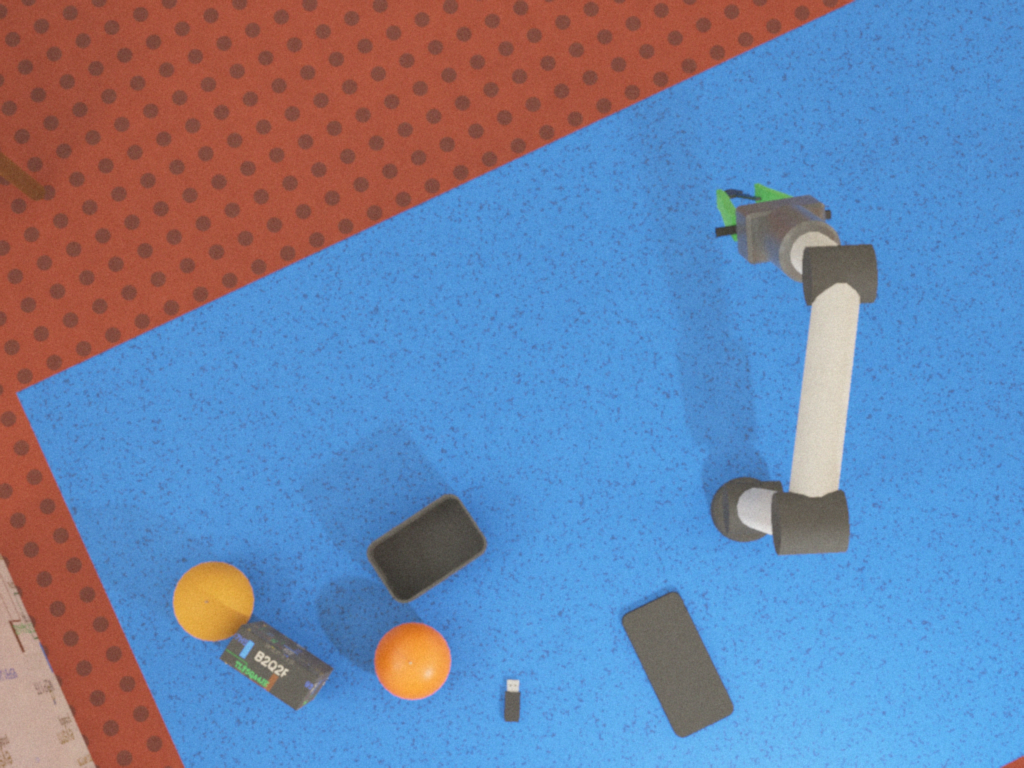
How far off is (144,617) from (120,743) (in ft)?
3.247

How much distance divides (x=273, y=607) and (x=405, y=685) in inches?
6.95

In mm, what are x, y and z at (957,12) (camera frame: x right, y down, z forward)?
(488, -407, 1961)

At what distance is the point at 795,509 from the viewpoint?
1.461 metres

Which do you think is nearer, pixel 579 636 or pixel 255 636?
pixel 255 636

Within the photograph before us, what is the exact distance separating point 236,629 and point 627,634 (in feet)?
1.336

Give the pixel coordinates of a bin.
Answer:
(426, 548)

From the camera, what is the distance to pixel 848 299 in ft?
5.017

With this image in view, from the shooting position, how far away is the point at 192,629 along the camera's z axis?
1829 mm

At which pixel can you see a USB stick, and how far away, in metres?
(512,702), 1.875 metres

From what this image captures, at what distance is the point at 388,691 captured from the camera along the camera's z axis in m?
1.884

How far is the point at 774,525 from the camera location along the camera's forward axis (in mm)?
1490

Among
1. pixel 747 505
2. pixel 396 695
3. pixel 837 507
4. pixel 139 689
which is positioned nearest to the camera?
pixel 837 507

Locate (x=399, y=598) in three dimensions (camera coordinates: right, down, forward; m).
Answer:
(-0.117, 0.223, 1.860)

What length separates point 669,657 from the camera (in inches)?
74.01

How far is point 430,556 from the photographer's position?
6.219 ft

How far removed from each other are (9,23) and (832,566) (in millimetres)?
1734

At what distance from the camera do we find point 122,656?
2816 mm

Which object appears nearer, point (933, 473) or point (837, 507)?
point (837, 507)
